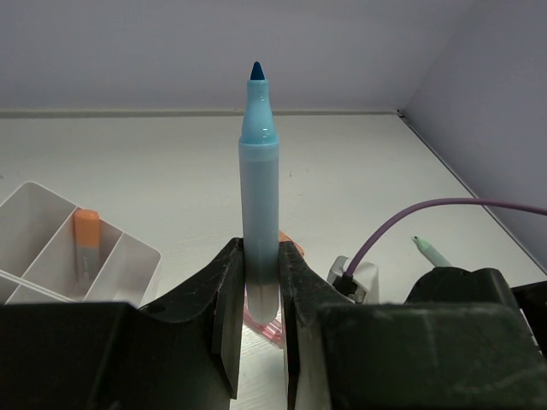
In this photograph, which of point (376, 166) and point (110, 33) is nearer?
point (110, 33)

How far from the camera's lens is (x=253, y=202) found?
120mm

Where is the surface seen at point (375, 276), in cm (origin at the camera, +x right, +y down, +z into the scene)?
(10.0, 6.6, 33.4)

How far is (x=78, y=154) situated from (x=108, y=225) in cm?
24.8

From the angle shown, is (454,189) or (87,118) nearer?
(87,118)

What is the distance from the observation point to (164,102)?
2.327 ft

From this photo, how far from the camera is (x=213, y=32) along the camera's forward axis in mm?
633

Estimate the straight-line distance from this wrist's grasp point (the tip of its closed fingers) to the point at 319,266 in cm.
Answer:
40.2

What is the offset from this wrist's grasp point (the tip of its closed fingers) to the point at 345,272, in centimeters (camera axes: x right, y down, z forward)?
(7.4, 4.4, 17.7)

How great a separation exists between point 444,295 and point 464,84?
0.796 metres

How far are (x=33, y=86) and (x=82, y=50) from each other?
0.363 feet

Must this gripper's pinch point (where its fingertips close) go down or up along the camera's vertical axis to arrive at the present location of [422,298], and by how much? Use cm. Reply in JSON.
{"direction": "down", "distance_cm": 5.4}

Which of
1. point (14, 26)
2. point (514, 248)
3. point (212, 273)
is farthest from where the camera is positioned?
point (514, 248)

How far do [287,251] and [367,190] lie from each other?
61.0 cm

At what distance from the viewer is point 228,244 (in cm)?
13.6

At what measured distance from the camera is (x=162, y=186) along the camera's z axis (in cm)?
55.0

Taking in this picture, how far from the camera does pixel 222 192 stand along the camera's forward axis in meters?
0.579

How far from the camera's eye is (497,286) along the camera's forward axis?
237mm

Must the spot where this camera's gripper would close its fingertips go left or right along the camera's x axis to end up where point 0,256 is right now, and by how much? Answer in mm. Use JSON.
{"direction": "left", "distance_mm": 261}

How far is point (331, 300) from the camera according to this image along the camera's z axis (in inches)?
3.20

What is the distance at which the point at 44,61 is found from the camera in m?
0.563

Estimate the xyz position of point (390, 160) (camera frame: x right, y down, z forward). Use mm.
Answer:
(275, -120, 802)

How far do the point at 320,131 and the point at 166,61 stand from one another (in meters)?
0.364

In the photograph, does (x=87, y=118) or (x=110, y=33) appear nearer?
(x=110, y=33)

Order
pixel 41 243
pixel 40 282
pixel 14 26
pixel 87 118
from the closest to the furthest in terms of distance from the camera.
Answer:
pixel 40 282 → pixel 41 243 → pixel 14 26 → pixel 87 118

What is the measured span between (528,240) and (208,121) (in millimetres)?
767

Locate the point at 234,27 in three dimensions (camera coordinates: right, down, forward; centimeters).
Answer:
(-8.0, -35.3, 64.3)
